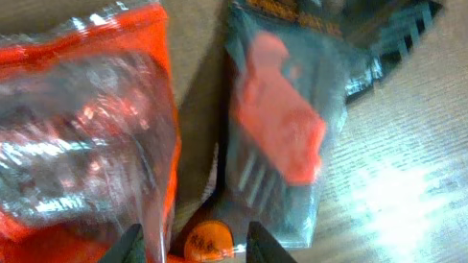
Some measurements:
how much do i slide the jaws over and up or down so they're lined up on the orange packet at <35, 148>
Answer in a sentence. Depth aside, aligning with the orange packet at <35, 148> needs a move of 5.4 centimeters left and 2.1 centimeters up.
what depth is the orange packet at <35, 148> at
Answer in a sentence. The orange packet at <35, 148> lies at roughly 10.4 centimeters from the camera.
